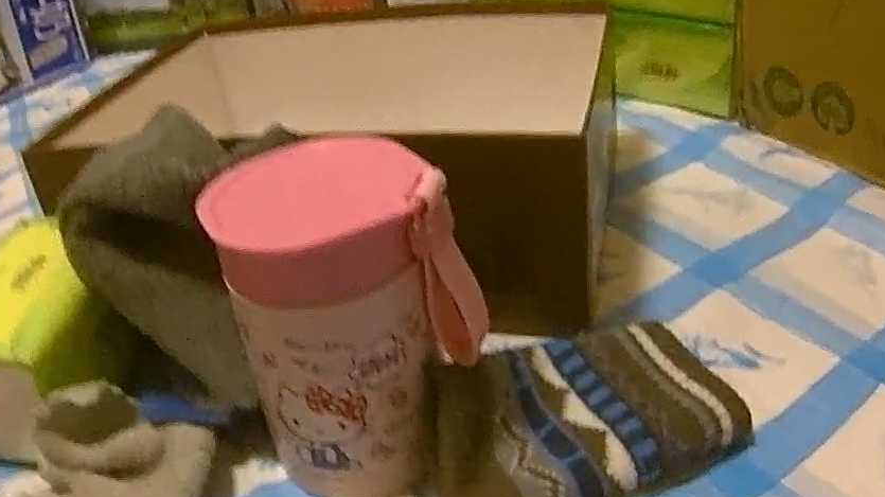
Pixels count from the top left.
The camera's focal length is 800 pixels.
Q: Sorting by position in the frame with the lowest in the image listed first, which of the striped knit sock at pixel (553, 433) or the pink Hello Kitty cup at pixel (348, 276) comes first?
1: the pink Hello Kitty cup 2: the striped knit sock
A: 2
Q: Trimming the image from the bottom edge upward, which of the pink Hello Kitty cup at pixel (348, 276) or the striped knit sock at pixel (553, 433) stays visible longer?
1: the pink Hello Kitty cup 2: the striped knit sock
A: 1
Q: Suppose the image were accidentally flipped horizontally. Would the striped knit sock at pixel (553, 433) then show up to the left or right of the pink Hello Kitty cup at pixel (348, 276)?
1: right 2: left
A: 2
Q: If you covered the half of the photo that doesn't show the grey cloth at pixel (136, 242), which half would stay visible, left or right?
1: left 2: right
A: 1
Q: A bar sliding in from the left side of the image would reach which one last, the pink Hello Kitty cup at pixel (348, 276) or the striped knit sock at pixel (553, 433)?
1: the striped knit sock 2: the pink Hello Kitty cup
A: 1
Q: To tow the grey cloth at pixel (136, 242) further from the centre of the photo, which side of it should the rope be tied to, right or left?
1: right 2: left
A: 2
